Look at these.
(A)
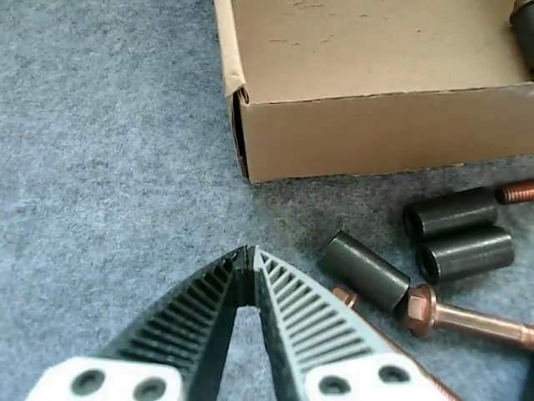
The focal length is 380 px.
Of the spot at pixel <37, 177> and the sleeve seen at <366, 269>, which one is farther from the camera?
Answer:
the spot at pixel <37, 177>
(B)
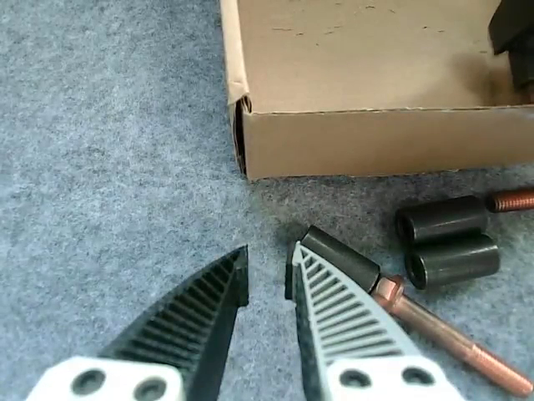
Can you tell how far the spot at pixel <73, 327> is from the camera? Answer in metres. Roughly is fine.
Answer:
~0.16m
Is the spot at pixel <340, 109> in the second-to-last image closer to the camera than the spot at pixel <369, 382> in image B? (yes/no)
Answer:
no
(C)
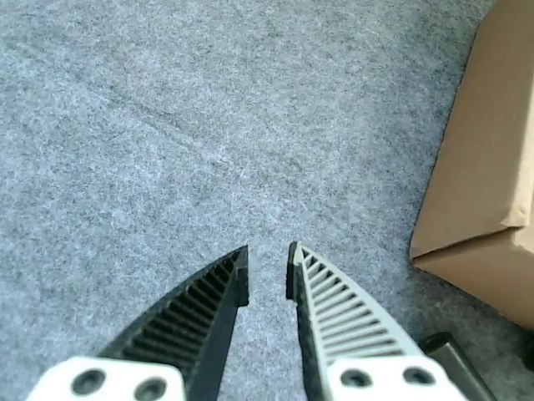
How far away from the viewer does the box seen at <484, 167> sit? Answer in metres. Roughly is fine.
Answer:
~0.15m
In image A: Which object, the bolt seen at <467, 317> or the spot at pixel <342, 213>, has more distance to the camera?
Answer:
the spot at pixel <342, 213>
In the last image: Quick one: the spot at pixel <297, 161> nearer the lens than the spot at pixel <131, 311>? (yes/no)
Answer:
no
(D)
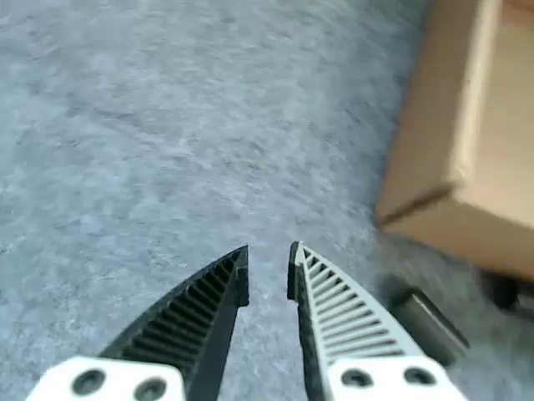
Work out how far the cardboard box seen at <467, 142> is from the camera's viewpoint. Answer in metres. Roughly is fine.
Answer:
~0.13m
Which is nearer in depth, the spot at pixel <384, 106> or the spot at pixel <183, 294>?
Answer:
the spot at pixel <183, 294>
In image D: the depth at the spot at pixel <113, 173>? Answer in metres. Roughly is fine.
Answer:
~0.18m
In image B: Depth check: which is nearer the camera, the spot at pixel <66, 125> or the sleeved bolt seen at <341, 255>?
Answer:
the sleeved bolt seen at <341, 255>
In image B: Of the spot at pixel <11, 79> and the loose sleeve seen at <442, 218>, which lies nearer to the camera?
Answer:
the loose sleeve seen at <442, 218>
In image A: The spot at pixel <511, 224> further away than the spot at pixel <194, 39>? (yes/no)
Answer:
no
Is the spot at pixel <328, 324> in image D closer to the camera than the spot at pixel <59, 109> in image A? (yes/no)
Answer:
yes
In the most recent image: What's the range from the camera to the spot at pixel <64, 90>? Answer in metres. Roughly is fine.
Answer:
~0.19m
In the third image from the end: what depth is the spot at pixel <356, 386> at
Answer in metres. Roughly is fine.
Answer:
~0.07m
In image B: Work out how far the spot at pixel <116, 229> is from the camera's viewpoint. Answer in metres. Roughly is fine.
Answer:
~0.17m
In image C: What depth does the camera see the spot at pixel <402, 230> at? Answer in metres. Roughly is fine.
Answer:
~0.19m
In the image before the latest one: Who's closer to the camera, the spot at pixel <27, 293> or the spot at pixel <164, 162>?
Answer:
the spot at pixel <27, 293>
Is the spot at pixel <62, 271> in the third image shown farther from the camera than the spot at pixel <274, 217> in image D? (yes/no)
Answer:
no
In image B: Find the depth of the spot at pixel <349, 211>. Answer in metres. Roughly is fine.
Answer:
~0.17m
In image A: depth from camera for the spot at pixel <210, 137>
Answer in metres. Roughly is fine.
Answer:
~0.19m
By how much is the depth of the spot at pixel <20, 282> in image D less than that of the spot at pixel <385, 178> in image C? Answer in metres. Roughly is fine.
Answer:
0.03m
